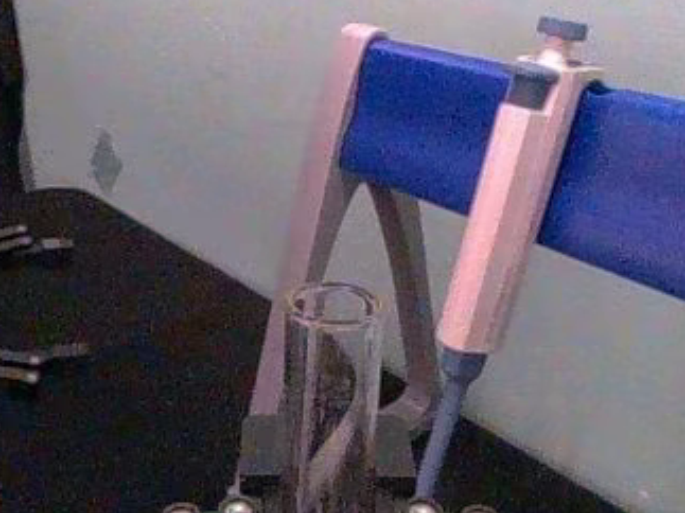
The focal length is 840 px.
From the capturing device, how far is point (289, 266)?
0.445 m

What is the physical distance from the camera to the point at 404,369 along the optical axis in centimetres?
61.4

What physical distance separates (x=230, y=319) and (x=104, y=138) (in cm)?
30.6

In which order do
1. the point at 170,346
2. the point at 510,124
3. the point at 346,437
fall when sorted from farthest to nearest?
the point at 170,346, the point at 510,124, the point at 346,437

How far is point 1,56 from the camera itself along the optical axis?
964mm

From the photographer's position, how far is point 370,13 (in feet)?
1.801

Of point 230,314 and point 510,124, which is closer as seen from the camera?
point 510,124

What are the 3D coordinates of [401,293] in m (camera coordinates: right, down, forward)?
(0.036, 0.022, 0.524)

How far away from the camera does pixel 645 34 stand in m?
0.418

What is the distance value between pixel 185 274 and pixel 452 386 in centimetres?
44.0

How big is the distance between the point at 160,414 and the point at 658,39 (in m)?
0.385

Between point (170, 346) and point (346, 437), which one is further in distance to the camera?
point (170, 346)

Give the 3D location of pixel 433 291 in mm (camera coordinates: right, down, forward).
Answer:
(61, 23, 574)

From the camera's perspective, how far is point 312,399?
0.140 metres

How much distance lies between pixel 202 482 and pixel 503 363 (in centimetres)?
20.2

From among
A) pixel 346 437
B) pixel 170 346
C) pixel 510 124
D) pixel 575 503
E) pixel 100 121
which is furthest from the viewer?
pixel 100 121

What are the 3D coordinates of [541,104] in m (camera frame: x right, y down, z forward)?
(0.074, -0.057, 0.315)

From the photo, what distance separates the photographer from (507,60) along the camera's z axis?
0.482 metres

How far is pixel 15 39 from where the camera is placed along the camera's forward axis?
968 millimetres

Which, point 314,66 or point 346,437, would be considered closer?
point 346,437

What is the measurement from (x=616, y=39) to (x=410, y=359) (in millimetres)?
240

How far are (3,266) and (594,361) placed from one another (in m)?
0.344

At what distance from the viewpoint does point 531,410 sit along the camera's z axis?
21.37 inches
